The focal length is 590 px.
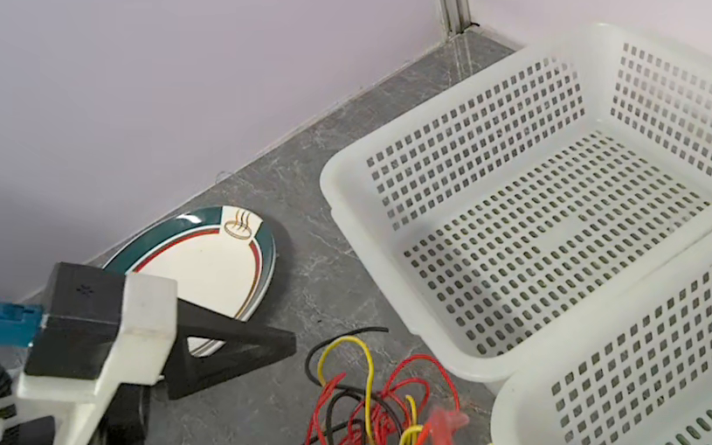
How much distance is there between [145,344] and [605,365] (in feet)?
0.876

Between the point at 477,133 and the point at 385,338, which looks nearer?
the point at 385,338

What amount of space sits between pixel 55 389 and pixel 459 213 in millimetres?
415

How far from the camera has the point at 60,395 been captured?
23.9 cm

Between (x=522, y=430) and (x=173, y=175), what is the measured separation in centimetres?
57.6

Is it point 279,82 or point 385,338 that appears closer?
point 385,338

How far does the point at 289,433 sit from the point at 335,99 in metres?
0.488

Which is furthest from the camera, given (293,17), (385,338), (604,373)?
(293,17)

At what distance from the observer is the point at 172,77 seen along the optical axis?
0.722 meters

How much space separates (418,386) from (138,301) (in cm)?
29.2

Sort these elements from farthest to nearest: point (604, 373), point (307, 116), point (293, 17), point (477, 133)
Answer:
point (307, 116) > point (293, 17) > point (477, 133) > point (604, 373)

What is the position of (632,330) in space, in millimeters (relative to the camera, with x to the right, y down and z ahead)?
(178, 64, 361)

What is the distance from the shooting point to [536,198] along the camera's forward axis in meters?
0.567

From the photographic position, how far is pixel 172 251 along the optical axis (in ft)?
2.205

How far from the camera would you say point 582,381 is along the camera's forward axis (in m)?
0.356

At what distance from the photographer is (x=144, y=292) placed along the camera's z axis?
24.8 cm

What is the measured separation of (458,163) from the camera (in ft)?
1.896

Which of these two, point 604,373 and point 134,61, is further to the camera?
point 134,61

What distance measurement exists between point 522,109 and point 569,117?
0.063 metres

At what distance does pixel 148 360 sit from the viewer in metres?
0.242

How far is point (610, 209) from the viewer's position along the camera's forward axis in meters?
0.529

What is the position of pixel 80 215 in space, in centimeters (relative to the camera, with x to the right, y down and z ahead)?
(-31.6, -1.2, 74.8)

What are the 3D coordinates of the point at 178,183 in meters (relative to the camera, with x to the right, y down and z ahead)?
(-0.219, -0.051, 0.792)
